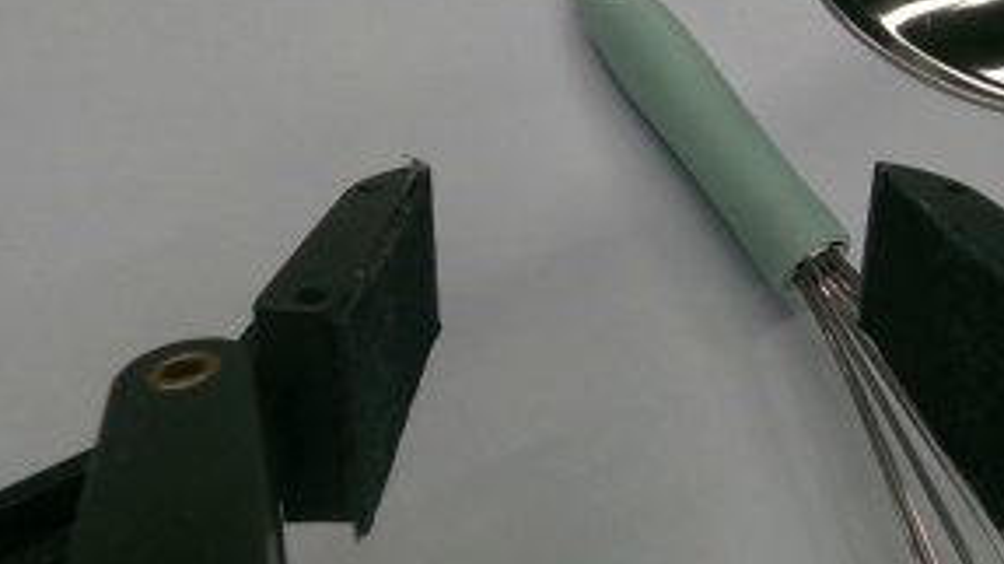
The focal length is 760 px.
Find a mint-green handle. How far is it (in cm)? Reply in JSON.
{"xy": [785, 222], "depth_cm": 18.4}
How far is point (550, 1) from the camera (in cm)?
25.3
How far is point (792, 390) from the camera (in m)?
0.18
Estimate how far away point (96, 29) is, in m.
0.23
